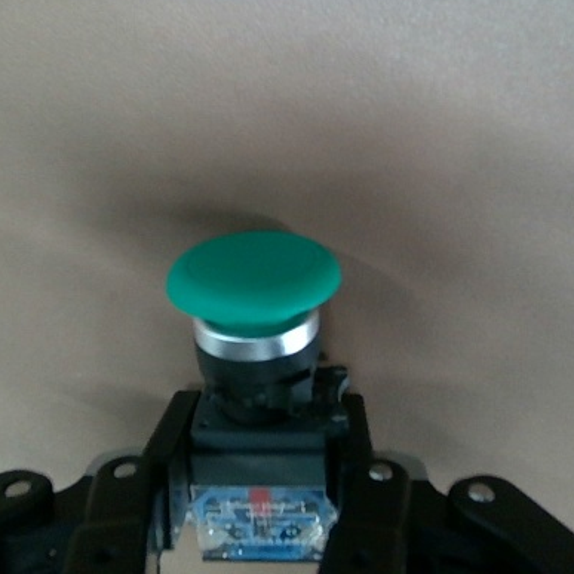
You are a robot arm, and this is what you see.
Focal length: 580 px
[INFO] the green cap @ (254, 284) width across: 3.7 centimeters
